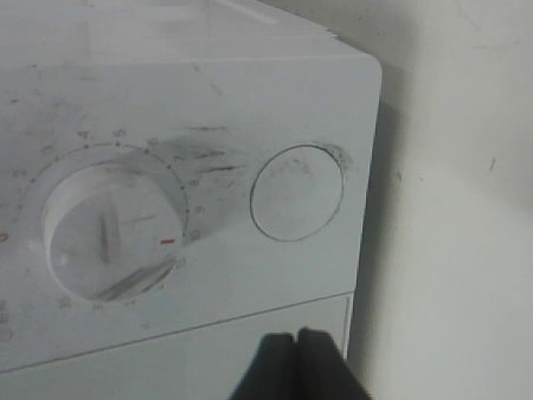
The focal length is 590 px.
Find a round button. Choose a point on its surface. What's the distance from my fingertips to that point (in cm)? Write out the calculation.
Where the fingertips would meet: pixel (293, 376), depth ~ 12.0 cm
Round button: pixel (295, 192), depth ~ 20.2 cm
Forward = object depth - fingertip depth = 20.2 - 12.0 = 8.2 cm
Right of the fingertips ~ 0.1 cm
Down from the fingertips ~ -4.2 cm
Straight-line distance = sqrt(forward**2 + right**2 + down**2) = sqrt(8.2**2 + 0.1**2 + (-4.2)**2) = 9.2 cm
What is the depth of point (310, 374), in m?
0.10
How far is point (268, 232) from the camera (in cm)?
20.4
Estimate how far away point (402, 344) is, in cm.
24.0
